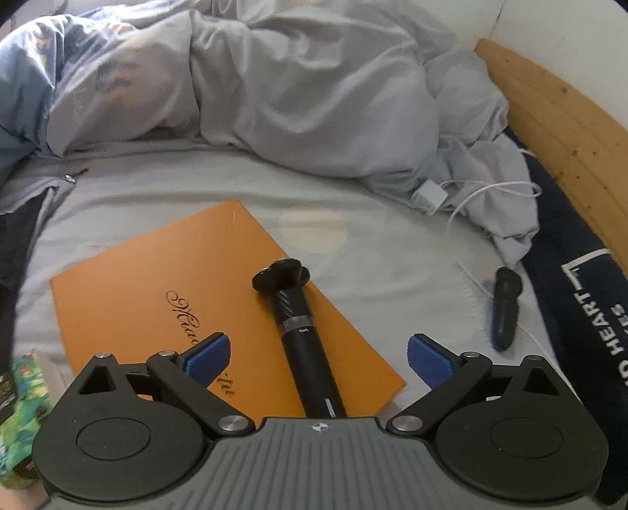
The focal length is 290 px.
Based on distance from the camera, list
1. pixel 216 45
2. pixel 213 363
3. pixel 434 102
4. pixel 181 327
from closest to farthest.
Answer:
1. pixel 213 363
2. pixel 181 327
3. pixel 216 45
4. pixel 434 102

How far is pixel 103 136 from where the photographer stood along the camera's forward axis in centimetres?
34.1

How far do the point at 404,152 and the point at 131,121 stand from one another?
43.2 cm

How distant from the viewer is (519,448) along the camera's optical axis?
0.136 feet

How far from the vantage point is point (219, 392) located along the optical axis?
191 mm

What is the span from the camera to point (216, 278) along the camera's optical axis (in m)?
0.25

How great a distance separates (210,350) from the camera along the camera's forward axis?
115 mm

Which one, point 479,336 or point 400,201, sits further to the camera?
point 400,201

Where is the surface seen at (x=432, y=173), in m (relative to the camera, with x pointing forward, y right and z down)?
(0.463, 0.189, -0.167)

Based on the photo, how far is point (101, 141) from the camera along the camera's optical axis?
1.136 feet

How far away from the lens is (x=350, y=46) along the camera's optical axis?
1.263 ft

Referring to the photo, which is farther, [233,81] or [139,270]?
[233,81]

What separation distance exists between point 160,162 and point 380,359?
41.0 centimetres

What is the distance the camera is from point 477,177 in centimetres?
46.1

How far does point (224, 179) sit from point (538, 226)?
0.53 meters

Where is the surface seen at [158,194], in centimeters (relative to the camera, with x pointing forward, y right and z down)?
(34.0, -21.9, -10.1)

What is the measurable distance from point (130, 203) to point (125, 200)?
1.3cm

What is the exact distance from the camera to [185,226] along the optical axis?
27.3 centimetres

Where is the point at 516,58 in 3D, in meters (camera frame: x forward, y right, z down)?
(0.573, 0.599, -0.654)

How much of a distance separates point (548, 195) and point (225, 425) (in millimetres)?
665

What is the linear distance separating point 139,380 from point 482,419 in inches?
3.85

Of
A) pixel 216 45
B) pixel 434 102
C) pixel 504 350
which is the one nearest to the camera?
pixel 504 350

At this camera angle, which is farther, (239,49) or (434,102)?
(434,102)
